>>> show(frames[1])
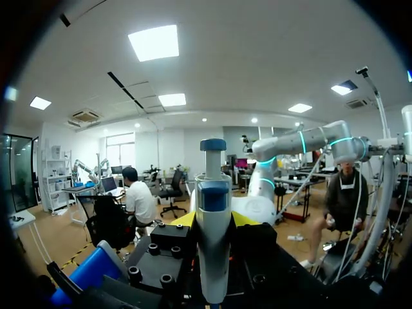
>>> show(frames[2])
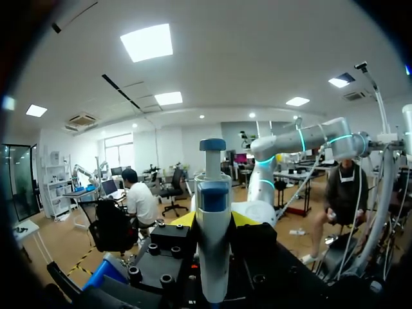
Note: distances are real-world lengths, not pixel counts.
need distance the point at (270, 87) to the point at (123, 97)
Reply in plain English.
About 3.26 metres apart.
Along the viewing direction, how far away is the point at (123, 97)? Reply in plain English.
2.20 metres from the camera.
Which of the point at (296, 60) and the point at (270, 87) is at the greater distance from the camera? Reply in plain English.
I think the point at (270, 87).
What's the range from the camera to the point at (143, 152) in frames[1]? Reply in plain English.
The depth is 4.87 metres.
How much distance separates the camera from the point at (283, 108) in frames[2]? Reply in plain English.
It's about 4.14 metres away.
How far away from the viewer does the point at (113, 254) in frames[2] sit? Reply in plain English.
That's 1.16 metres.
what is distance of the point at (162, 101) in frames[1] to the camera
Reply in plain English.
2.86 metres or so.
